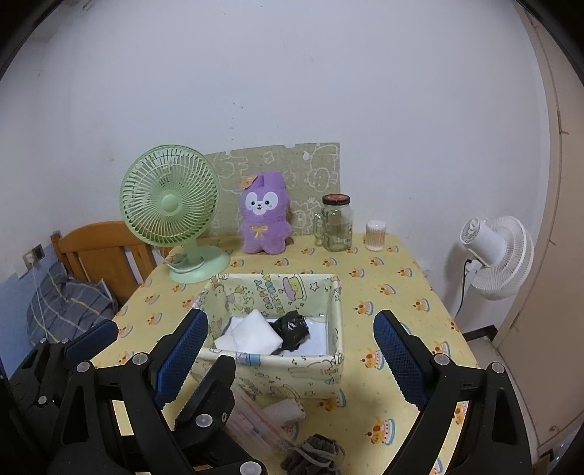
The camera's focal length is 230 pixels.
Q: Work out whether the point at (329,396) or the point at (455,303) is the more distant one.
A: the point at (455,303)
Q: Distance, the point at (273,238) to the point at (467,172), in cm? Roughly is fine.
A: 69 cm
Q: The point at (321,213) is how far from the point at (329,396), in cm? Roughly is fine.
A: 44 cm
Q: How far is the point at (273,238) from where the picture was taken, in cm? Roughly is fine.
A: 59 cm
